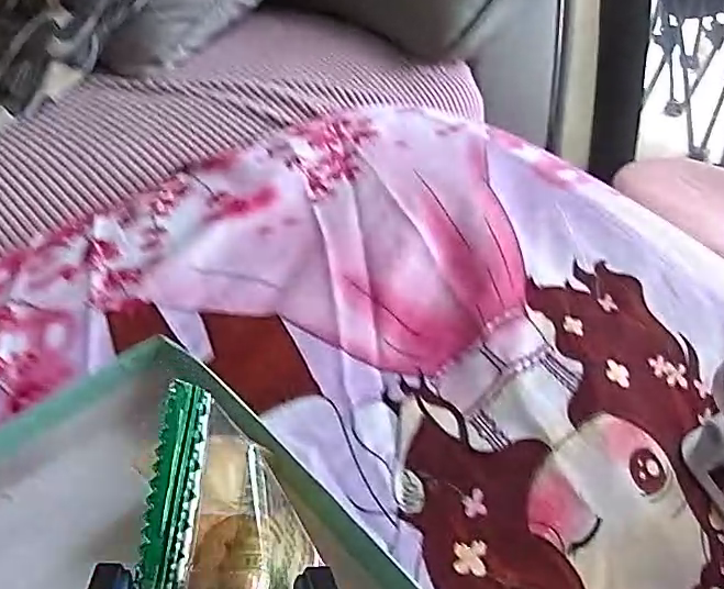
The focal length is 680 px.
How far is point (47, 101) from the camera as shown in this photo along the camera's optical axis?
1.670 ft

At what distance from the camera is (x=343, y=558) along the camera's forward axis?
8.09 inches

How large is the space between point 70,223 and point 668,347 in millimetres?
343

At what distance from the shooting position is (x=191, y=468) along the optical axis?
0.378 ft

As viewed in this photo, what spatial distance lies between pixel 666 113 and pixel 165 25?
3.840 ft

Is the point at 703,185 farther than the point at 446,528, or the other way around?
the point at 703,185

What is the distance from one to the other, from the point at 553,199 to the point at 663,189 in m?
0.425

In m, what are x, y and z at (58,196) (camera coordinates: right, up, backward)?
(-0.201, 0.072, -0.424)

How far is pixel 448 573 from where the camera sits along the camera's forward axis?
21.3cm

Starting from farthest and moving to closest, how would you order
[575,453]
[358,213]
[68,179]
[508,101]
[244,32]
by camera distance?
[508,101] > [244,32] > [68,179] > [358,213] > [575,453]

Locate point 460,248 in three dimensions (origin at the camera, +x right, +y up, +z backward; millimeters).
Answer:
(51, 24, -343)

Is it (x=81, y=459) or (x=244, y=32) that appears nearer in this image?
(x=81, y=459)

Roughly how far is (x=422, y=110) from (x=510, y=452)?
11.88 inches

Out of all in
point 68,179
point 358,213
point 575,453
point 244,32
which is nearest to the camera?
point 575,453

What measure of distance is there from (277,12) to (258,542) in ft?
2.016

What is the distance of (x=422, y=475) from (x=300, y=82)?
0.388 metres

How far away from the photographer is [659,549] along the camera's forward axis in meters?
0.214

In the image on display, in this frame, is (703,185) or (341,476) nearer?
(341,476)

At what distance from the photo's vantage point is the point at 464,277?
32.8cm

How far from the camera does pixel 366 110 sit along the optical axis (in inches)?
19.06

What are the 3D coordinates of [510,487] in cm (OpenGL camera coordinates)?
(5.6, -6.8, -23.7)

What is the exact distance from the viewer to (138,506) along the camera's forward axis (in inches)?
9.24

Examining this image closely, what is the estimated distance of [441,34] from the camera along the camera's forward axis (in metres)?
0.576
